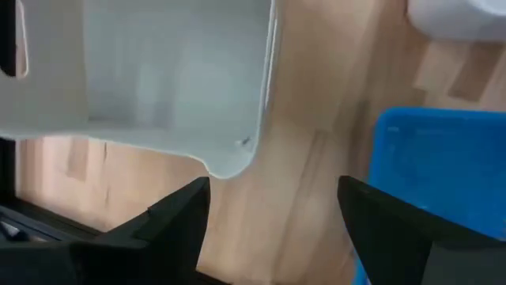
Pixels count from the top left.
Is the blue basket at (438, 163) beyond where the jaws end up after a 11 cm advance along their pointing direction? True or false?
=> false
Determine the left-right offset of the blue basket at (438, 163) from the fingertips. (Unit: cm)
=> right: 13.3 cm
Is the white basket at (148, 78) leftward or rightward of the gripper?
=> left
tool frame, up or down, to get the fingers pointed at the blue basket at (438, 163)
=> down
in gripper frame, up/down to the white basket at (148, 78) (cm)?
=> up: 3.2 cm
